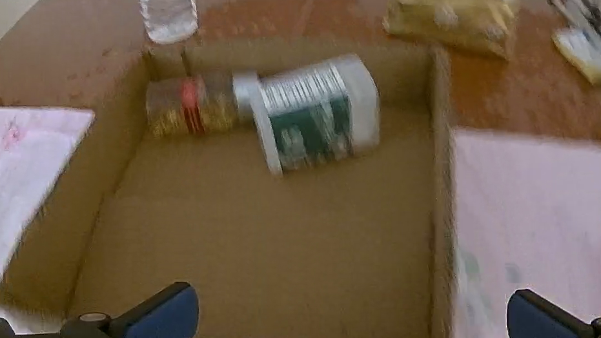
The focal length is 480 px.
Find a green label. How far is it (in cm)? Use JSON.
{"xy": [307, 107], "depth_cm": 31.2}
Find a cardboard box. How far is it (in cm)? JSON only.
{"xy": [322, 273], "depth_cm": 29.8}
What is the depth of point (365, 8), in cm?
53.3
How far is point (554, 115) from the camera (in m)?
0.410
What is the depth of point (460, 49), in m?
0.474
